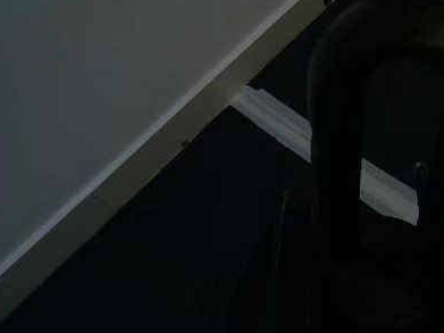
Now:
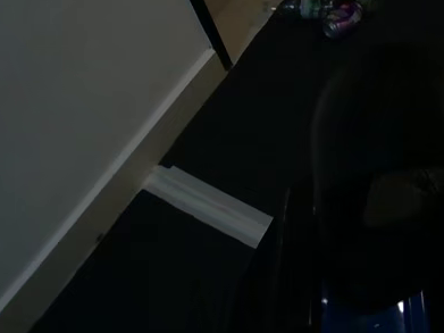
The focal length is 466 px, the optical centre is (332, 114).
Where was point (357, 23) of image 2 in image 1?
out of view
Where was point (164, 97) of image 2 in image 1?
[263, 18]
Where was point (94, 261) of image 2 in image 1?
[178, 165]
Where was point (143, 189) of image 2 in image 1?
[230, 105]
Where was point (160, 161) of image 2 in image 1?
[250, 82]
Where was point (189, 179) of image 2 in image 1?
[275, 103]
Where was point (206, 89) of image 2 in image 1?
[303, 19]
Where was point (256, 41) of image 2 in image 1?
out of view
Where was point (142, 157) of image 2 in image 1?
[234, 74]
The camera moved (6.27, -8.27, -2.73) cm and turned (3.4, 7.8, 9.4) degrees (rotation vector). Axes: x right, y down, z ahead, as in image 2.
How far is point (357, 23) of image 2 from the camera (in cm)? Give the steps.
Match in image 1: out of view, so can't triangulate
Depth by eye ≈ 136.5 cm
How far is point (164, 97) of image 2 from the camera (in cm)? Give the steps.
Match in image 1: (263, 18)
Lens distortion: small
Without the rotation = (263, 18) rotated by (-3.4, -7.8, -9.4) degrees = (185, 62)
Parallax in y = 62 - 97 = -35 px
Pixels from centre = 62 - 114 = -52 px
Depth = (focal length · move down - pixels from centre · move ahead) / parallax = (466 · (-8.27) - (-52) · (-2.73)) / (-35) = (-3853.82 - 141.96) / (-35) = -3995.78 / (-35) = 114.2 cm
